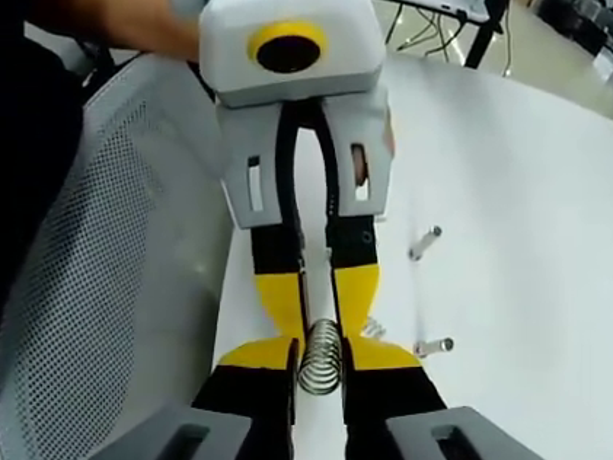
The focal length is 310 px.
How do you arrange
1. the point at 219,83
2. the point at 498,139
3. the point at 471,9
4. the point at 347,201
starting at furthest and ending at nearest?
the point at 498,139, the point at 471,9, the point at 347,201, the point at 219,83

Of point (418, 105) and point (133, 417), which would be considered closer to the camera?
point (133, 417)

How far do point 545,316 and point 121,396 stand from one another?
0.438 metres

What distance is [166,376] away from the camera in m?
0.237

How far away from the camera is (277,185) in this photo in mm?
137

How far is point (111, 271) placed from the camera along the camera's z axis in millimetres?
195

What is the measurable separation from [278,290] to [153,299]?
0.158 m

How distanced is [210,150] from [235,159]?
0.188m

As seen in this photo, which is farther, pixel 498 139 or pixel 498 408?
pixel 498 139

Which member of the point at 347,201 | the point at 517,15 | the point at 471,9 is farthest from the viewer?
the point at 517,15

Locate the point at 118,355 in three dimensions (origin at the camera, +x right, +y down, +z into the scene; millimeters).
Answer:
(-146, 101, 194)

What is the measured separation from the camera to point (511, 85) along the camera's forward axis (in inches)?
18.54

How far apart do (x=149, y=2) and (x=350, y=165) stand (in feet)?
0.682

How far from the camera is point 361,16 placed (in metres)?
0.078

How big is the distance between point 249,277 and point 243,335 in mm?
58

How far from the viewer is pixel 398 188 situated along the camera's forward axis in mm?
348

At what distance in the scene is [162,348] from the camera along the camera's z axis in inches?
9.51

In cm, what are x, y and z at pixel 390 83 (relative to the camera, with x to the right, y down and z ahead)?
(13.4, -23.0, 43.6)

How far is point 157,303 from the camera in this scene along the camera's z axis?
24.4 cm

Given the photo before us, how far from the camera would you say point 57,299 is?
14.7 centimetres

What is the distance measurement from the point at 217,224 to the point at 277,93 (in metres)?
0.225

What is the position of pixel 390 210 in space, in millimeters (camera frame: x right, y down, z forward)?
(94, -21, 334)

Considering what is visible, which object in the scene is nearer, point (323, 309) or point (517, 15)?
point (323, 309)
